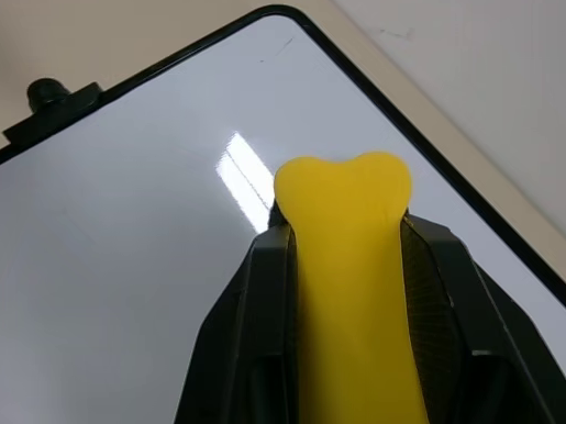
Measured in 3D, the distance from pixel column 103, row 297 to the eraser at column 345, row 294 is 0.070 meters.
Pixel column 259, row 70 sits 0.143 meters from the camera.
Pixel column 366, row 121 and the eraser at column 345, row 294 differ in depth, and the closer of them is the eraser at column 345, row 294.
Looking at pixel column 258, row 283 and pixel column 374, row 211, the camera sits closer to pixel column 258, row 283.
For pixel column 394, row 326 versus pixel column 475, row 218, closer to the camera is pixel column 394, row 326.
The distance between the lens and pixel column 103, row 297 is 0.122 meters.
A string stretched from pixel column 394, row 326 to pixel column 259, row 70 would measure 0.094 meters.
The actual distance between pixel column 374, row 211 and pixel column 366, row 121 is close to 0.044 meters.
